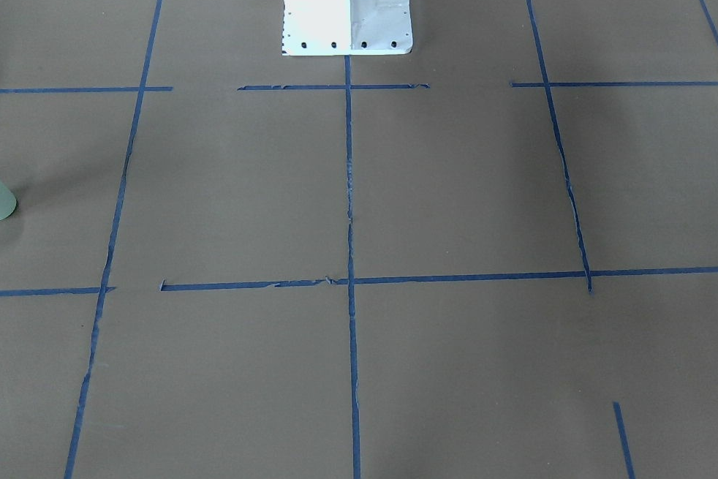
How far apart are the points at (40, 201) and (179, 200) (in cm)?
23.5
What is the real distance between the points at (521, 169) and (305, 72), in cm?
46.1
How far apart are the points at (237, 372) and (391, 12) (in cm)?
77.0
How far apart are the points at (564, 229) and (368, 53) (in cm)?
51.9
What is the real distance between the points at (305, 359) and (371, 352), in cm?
10.3
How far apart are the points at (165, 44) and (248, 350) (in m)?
0.65
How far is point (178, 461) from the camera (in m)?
0.72
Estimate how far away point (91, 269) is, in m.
0.82
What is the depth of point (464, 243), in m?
0.87
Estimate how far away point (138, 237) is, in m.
0.85
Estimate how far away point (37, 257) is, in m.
0.83
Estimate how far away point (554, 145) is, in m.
0.96
